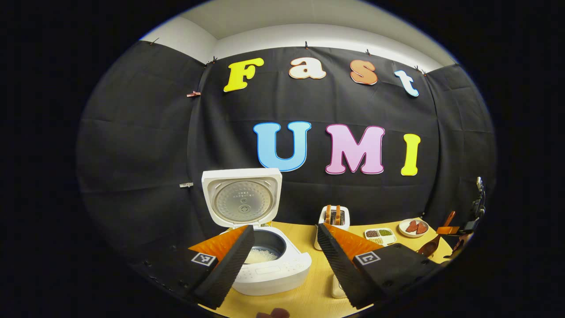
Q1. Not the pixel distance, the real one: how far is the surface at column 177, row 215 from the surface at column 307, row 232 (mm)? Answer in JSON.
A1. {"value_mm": 841}

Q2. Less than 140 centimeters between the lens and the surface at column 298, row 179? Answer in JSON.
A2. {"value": true}

